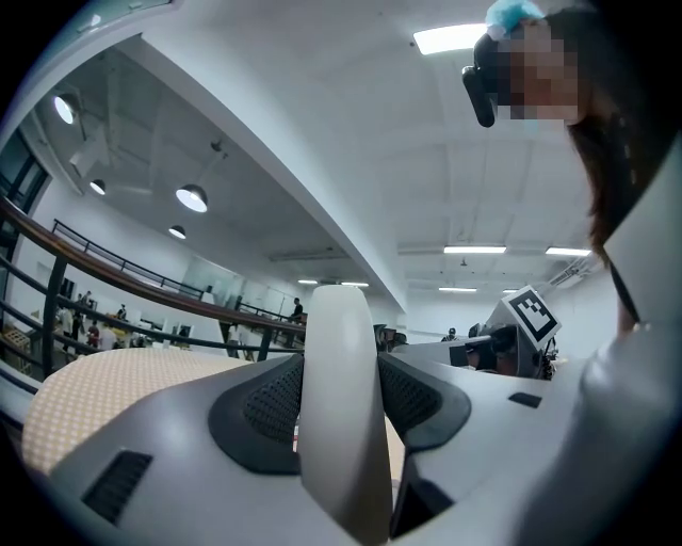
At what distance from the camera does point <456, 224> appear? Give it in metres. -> I'd estimate 3.101 metres.
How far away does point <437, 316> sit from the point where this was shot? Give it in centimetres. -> The depth is 535.1 centimetres.
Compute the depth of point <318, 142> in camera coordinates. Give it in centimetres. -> Roughly 149.4 centimetres from the viewpoint.
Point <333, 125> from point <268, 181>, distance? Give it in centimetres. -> Estimated: 178.9 centimetres.
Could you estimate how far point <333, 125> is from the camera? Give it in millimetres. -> About 1699 millimetres.
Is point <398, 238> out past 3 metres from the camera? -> Yes
